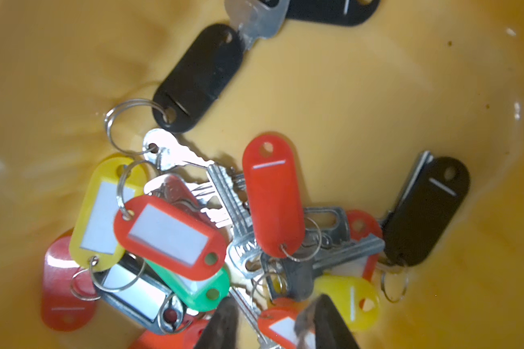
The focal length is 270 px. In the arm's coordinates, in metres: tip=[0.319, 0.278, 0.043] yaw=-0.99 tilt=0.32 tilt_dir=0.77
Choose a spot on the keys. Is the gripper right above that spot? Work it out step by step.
Keys: at (239, 218)
Where the gripper would land: (281, 266)
Offset right in the picture ≈ -0.020 m
Offset up in the picture ≈ 0.018 m
Picture right, in the arm's axes = (cos(yaw), sin(yaw)) = (cos(-0.99), sin(-0.99)) = (0.549, -0.836)
Picture up, in the arm's axes = (-sin(yaw), cos(yaw)) = (0.836, 0.549)
Move = offset right × picture right + offset up × picture up = -0.020 × (0.549, -0.836) + 0.018 × (0.836, 0.549) = (0.004, 0.027) m
Target = tip + move = (0.319, 0.278) + (0.004, 0.027) = (0.323, 0.305) m
Distance to move = √(0.004² + 0.027²) = 0.027 m
Lined up (within 0.02 m)? 0.027 ≥ 0.02, so no
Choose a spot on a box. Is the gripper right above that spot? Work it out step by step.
Box: at (482, 74)
Where the gripper would land: (281, 266)
Offset right in the picture ≈ 0.079 m
Offset up in the picture ≈ 0.076 m
Picture right, in the arm's axes = (cos(yaw), sin(yaw)) = (cos(-0.99), sin(-0.99)) = (0.549, -0.836)
Picture up, in the arm's axes = (-sin(yaw), cos(yaw)) = (0.836, 0.549)
Move = offset right × picture right + offset up × picture up = 0.079 × (0.549, -0.836) + 0.076 × (0.836, 0.549) = (0.107, -0.024) m
Target = tip + move = (0.319, 0.278) + (0.107, -0.024) = (0.426, 0.254) m
Distance to move = √(0.107² + (-0.024)²) = 0.110 m
Lined up (within 0.02 m)? 0.110 ≥ 0.02, so no
